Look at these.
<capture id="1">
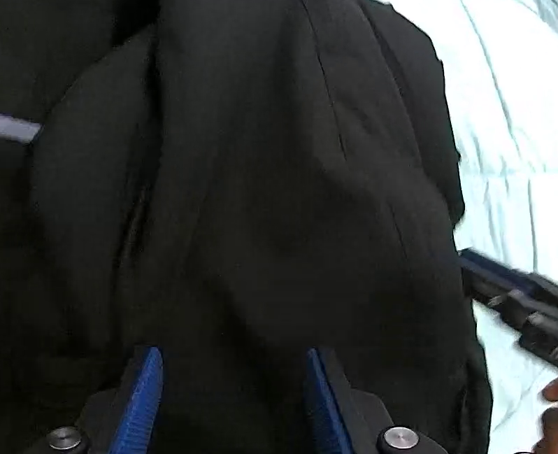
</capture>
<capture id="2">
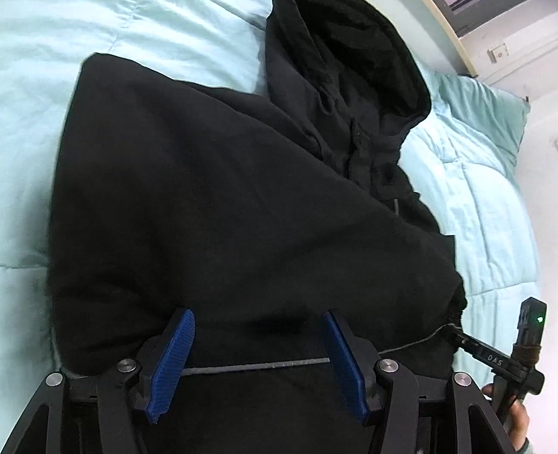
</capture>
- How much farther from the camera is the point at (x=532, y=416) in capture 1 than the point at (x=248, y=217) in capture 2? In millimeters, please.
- 420 millimetres
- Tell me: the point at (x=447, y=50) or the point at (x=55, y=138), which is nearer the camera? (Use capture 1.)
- The point at (x=55, y=138)
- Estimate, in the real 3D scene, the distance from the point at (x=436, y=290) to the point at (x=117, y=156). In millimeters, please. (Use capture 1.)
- 137 millimetres
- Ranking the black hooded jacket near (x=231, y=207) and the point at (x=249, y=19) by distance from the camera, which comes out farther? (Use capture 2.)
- The point at (x=249, y=19)
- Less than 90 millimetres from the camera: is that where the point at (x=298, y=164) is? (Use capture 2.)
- No
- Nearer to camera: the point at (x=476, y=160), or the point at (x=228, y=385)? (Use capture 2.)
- The point at (x=228, y=385)
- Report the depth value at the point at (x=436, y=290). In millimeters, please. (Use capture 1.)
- 174 millimetres
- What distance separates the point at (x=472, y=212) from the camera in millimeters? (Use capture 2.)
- 524 millimetres
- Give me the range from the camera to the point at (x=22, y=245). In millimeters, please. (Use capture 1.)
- 120 millimetres
